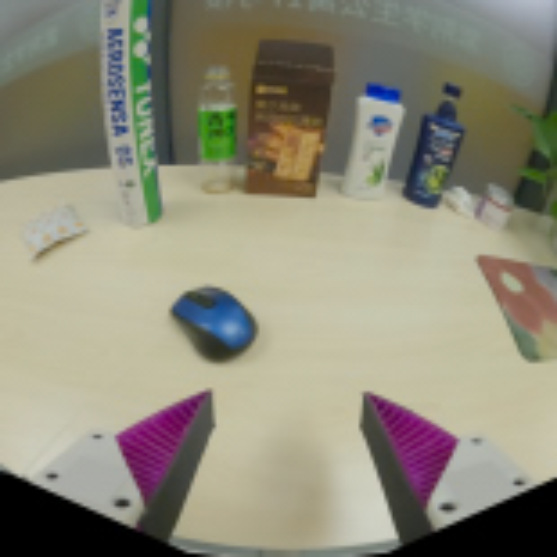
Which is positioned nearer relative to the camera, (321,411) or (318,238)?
(321,411)

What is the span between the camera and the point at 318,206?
1.632 ft

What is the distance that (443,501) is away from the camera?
62mm

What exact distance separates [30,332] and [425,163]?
25.24 inches

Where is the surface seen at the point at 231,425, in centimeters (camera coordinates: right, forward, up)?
(-4.0, 24.0, -12.2)

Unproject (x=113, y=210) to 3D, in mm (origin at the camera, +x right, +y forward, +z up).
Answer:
(-278, 467, 114)

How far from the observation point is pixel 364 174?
49.0cm

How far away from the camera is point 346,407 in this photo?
10.09 inches

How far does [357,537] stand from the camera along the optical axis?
0.558 ft

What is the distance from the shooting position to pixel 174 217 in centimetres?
45.2

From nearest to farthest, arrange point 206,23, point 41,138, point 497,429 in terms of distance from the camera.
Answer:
1. point 497,429
2. point 206,23
3. point 41,138

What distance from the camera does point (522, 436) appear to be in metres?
0.219

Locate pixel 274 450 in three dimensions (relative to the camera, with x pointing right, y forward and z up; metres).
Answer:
(-0.004, 0.226, -0.138)

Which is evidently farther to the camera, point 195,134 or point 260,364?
point 195,134

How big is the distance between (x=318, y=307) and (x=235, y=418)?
15.2cm

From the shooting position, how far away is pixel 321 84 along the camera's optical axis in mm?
379

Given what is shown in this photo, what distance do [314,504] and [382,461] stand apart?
129mm

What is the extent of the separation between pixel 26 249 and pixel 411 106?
0.792 metres

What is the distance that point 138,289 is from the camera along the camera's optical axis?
343mm

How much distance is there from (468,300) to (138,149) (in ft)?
1.562

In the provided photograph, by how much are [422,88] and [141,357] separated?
2.309 ft

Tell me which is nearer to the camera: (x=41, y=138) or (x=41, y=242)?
(x=41, y=242)

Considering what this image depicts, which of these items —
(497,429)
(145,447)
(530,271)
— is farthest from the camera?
(530,271)
